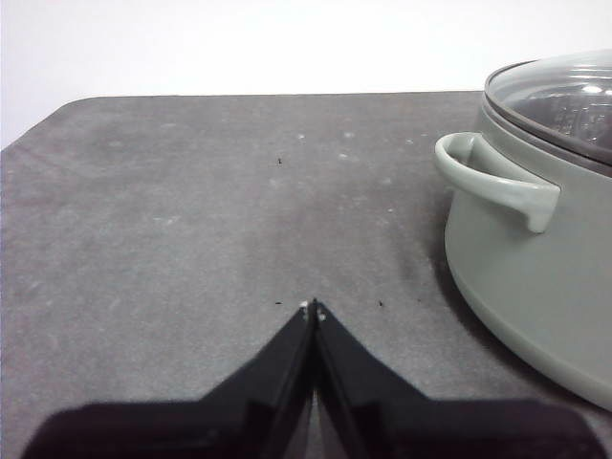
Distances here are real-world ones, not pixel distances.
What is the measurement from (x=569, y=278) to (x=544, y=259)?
14 mm

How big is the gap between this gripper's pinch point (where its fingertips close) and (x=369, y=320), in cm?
17.6

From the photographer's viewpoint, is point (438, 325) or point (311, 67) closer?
point (438, 325)

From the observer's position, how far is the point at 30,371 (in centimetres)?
26.8

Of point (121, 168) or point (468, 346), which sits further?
point (121, 168)

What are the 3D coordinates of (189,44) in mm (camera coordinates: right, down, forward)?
(-196, -295, 694)

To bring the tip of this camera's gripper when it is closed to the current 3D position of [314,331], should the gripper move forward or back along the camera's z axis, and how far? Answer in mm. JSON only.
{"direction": "back", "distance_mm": 22}

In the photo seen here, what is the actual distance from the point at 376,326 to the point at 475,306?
0.215ft

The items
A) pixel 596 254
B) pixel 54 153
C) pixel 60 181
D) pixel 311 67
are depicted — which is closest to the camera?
pixel 596 254

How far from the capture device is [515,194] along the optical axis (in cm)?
21.3

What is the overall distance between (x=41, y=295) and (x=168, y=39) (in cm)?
50.6

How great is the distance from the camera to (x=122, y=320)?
0.989 ft

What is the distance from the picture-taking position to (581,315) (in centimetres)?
21.4

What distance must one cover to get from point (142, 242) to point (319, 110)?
0.38m

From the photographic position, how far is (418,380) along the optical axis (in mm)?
261

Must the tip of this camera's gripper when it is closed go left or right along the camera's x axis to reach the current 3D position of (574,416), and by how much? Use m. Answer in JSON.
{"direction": "right", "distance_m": 0.033}

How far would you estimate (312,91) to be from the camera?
748mm

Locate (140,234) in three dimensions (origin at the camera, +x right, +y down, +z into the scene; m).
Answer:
(-0.155, 0.004, 0.389)

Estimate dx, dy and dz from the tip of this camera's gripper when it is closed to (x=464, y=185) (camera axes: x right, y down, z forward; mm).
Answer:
(77, -49, 89)

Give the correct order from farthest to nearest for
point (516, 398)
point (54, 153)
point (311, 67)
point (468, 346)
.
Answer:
1. point (311, 67)
2. point (54, 153)
3. point (468, 346)
4. point (516, 398)

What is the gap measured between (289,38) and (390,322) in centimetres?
55.3

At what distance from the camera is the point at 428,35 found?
708 millimetres

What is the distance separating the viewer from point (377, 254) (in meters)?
0.36

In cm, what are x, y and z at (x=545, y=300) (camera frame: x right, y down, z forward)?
(12.1, 3.7, 22.8)

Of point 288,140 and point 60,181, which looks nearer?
point 60,181

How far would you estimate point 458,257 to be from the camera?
289 mm

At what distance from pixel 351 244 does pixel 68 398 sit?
0.23m
